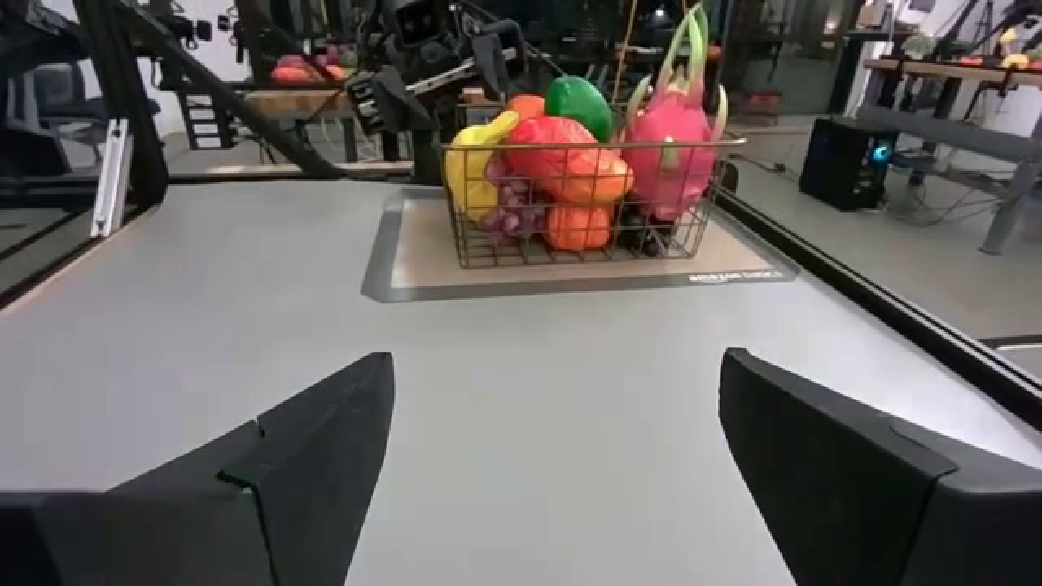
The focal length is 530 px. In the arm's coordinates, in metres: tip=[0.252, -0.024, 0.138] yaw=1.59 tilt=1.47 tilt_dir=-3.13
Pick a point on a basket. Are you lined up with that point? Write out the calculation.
Basket: at (578, 204)
Going straight down, the gripper lands: below the image
Gap right in the image ≈ 0.046 m
Gap up in the image ≈ 0.377 m
Image right, in the arm's axes = (cos(yaw), sin(yaw)) = (cos(1.59), sin(1.59)) = (-0.019, 1.000)
Image up, in the arm's axes = (-sin(yaw), cos(yaw)) = (-1.000, -0.019)
Move = gap right · image right + gap up · image up = 0.046 · (-0.019, 1.000) + 0.377 · (-1.000, -0.019) = (-0.378, 0.039) m
Target = tip + move = (0.252, -0.024) + (-0.378, 0.039) = (-0.126, 0.015) m
Distance to move = √((-0.378)² + 0.039²) = 0.380 m
Lined up (within 0.02 m)? 0.380 ≥ 0.02, so no
